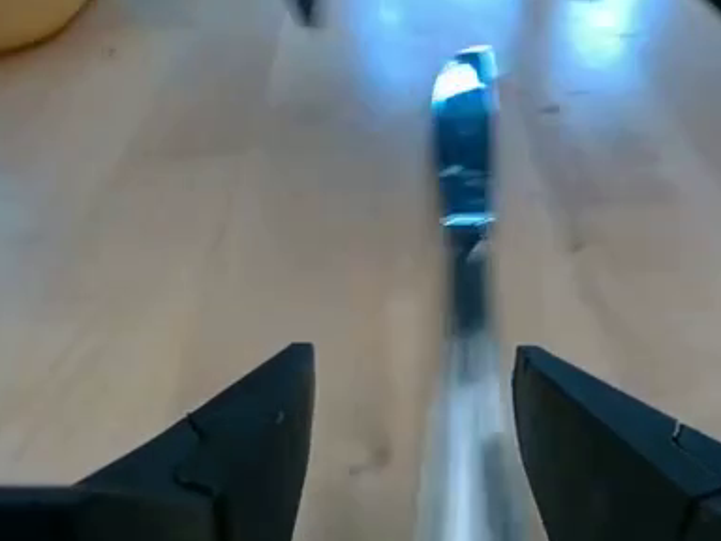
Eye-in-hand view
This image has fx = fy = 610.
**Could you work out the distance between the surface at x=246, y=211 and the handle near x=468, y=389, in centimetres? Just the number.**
9.2

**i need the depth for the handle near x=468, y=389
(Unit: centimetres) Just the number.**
13.4

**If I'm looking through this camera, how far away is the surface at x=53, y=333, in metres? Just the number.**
0.158

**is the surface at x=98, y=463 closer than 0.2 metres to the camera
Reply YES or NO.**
YES

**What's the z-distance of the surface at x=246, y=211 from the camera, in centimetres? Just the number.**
18.9

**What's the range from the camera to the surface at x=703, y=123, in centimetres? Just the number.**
20.0

